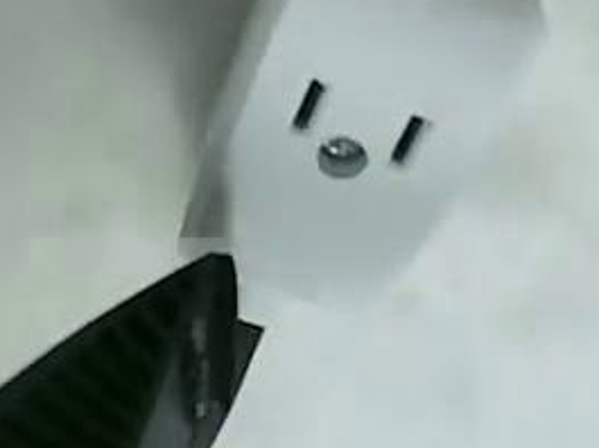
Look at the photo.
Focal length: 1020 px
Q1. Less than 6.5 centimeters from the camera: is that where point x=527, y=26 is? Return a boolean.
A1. False

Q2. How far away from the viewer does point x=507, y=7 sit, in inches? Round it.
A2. 5 inches

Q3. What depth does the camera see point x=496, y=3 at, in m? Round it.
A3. 0.12 meters

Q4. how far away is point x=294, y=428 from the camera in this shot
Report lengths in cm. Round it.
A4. 19 centimeters

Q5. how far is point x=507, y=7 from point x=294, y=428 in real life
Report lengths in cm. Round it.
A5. 9 centimeters

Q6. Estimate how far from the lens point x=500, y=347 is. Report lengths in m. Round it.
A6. 0.18 meters

